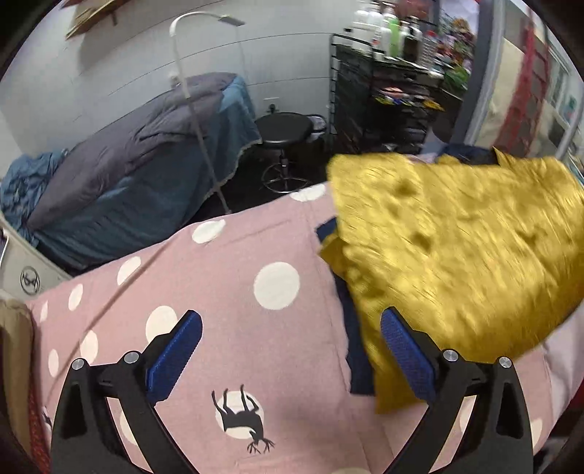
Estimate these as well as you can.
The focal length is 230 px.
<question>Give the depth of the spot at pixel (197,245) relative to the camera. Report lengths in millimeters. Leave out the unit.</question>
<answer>361</answer>
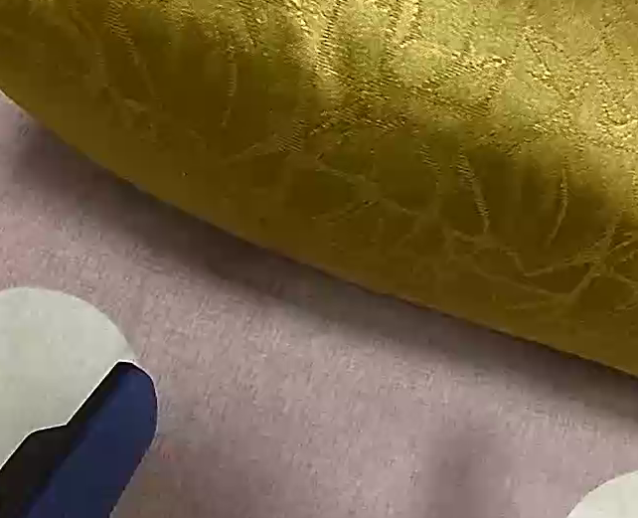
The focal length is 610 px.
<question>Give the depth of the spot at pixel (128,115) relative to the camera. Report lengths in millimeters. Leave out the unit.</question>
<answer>114</answer>
